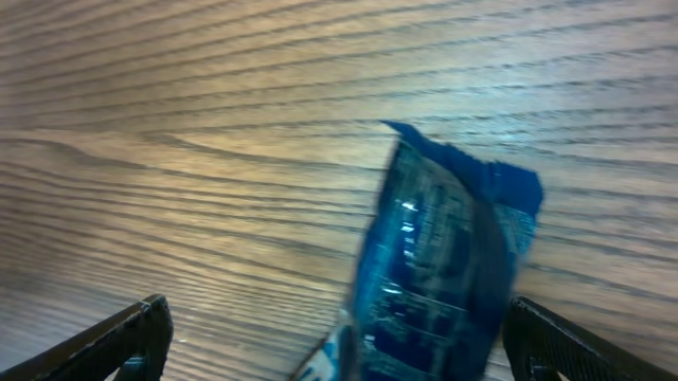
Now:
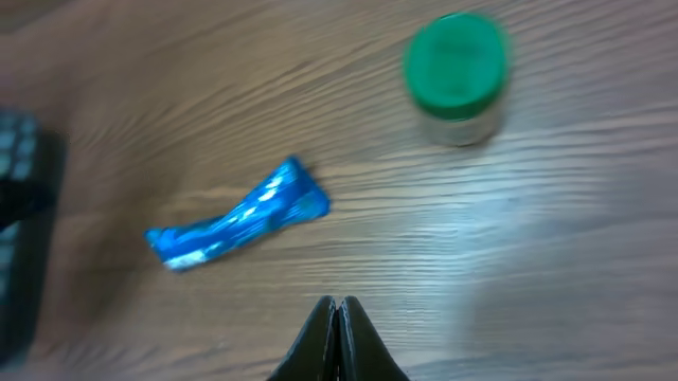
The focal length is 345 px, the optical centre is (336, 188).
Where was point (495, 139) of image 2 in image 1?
out of view
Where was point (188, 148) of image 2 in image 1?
[49, 23]
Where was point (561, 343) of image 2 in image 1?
out of view
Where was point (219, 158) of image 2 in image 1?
[119, 61]
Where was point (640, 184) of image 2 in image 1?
out of view
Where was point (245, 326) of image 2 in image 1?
out of view
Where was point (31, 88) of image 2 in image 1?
out of view
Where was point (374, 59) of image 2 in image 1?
out of view
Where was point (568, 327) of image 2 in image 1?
out of view
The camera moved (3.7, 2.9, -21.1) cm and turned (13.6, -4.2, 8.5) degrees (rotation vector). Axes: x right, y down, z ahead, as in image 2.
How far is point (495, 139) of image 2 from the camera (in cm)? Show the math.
Same point in image 1: out of view, so can't triangulate
Depth ≈ 27.7 cm
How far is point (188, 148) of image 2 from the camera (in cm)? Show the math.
Same point in image 1: (49, 23)
Lens distortion: small
With the camera's turn undone = (49, 23) rotated by (-13.6, 4.2, -8.5) degrees = (93, 157)
Parallax in x = 93 − 188 = -95 px
Pixels from centre = 93 − 336 = -243 px
Depth = (focal length × move right − pixels from centre × move ahead) ÷ parallax = (345 × 3.7 − (-243) × (-21.1)) ÷ (-95) = (1276.5 − 5127.3) ÷ (-95) = -3850.8 ÷ (-95) = 40.5 cm
